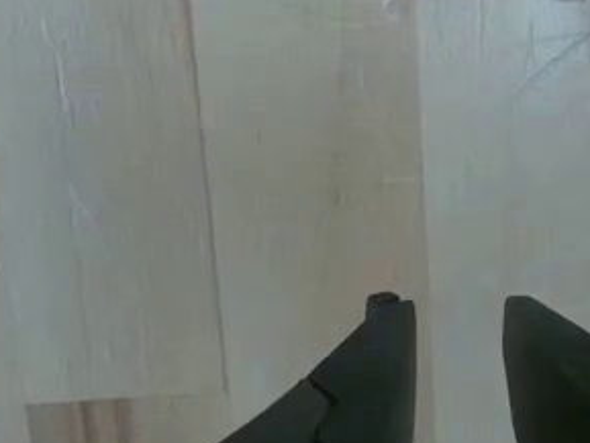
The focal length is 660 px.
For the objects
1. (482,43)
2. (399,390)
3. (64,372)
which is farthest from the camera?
(64,372)

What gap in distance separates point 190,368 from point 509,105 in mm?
86

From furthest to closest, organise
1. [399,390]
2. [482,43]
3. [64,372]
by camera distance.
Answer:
[64,372] → [482,43] → [399,390]

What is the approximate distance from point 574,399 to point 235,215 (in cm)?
8.3

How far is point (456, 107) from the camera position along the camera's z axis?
5.10 inches

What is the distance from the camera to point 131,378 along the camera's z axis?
0.484 ft

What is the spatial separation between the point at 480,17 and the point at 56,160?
0.09 metres

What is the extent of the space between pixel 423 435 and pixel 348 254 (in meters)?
0.04

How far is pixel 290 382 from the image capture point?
5.64 inches

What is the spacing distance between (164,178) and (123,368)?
1.63 inches

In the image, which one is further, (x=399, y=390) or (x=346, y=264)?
(x=346, y=264)

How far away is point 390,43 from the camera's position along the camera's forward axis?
0.424 ft

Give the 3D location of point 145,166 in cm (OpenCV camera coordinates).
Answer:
(-2.9, -1.1, 14.0)

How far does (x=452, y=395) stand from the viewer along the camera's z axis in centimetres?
13.9

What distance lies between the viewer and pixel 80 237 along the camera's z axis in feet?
0.47

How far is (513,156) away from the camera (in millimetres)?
129

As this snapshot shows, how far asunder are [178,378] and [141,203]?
0.04 m

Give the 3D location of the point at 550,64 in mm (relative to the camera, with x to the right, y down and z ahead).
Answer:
(51, -31, 126)

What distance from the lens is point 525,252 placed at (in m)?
0.13

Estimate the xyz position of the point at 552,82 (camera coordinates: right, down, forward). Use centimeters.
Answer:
(5.1, -2.8, 12.6)

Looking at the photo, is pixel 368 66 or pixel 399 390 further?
pixel 368 66

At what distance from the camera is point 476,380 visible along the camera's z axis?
5.43 inches
